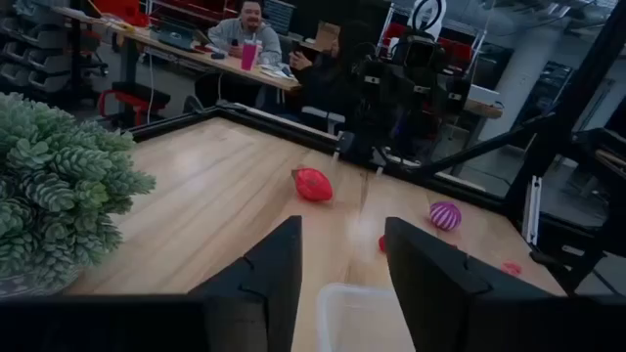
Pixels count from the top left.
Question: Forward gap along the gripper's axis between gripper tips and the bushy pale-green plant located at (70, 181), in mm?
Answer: I'd say 98 millimetres.

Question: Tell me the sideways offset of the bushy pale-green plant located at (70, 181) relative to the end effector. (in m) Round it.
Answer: For the bushy pale-green plant located at (70, 181): 0.17 metres to the left.

